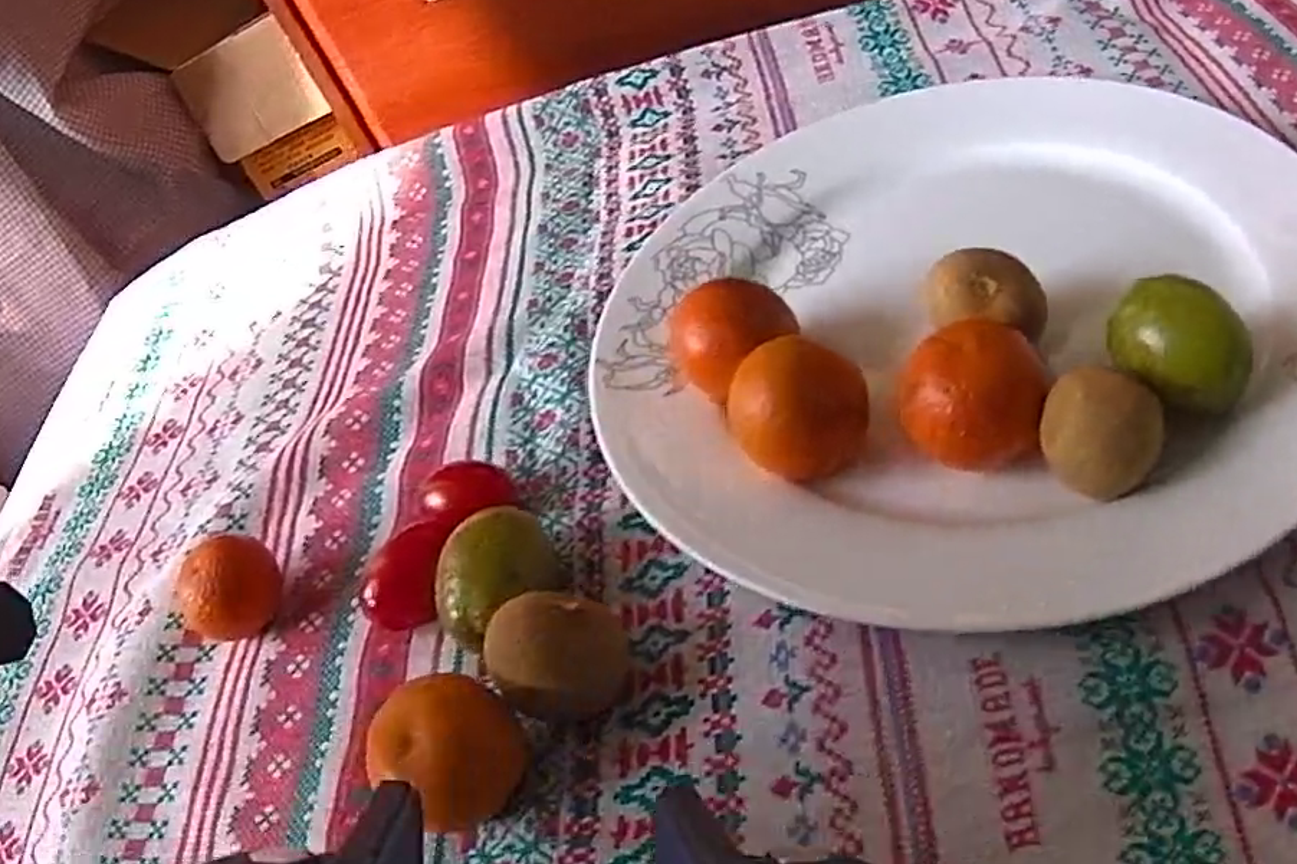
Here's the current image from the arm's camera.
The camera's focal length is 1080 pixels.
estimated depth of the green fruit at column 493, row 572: 236 mm.
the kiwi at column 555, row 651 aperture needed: 30 mm.
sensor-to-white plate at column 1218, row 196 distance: 226 mm.
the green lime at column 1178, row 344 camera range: 183 mm.
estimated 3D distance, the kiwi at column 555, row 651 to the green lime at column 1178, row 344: 141 mm.
